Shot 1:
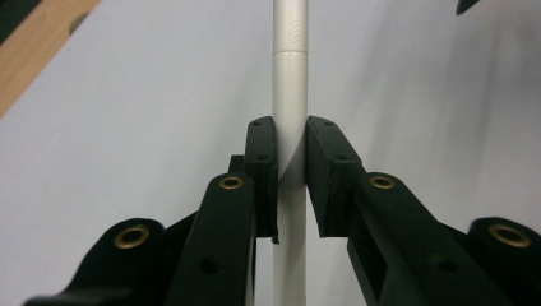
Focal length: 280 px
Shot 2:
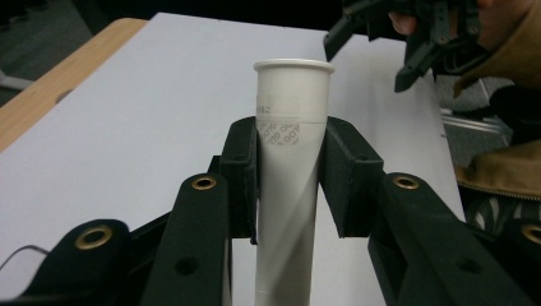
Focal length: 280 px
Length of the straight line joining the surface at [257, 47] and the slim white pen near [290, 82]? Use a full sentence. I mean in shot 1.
Between the surface at [257, 47] and the slim white pen near [290, 82], the distance is 20.3 cm.

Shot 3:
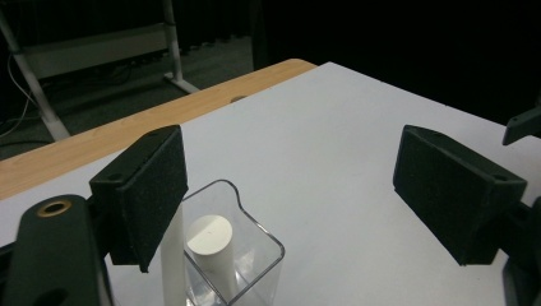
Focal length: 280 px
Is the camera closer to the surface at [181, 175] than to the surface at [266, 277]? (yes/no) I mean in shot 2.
no

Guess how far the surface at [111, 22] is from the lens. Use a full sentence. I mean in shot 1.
From where the picture was taken, the surface at [111, 22] is about 30.5 cm away.

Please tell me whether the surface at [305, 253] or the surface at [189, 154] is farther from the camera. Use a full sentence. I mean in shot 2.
Between the surface at [305, 253] and the surface at [189, 154], the one lying at greater depth is the surface at [189, 154].

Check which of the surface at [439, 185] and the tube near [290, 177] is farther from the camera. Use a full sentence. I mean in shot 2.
Looking at the surface at [439, 185] and the tube near [290, 177], the one further back is the surface at [439, 185].

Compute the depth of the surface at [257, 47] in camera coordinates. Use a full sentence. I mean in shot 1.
The image puts the surface at [257, 47] at a depth of 27.6 cm.

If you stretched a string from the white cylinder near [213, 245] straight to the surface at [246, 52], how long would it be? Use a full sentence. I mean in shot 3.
distance from the white cylinder near [213, 245] to the surface at [246, 52] is roughly 245.0 cm

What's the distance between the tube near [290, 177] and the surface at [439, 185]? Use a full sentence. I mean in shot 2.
A straight line from the tube near [290, 177] to the surface at [439, 185] would be 26.5 cm long.

